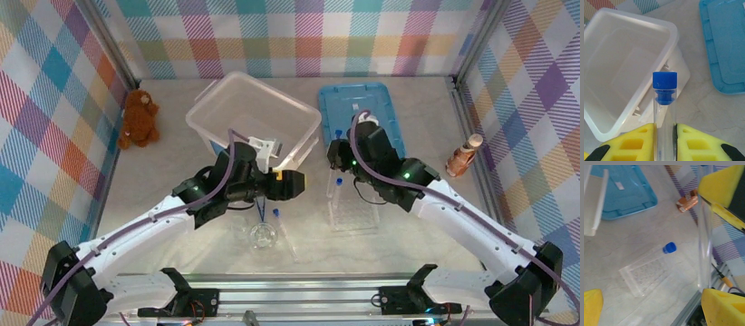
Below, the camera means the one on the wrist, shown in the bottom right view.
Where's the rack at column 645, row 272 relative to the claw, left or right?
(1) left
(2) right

(1)

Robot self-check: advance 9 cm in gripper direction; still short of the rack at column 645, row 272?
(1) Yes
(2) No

(1)

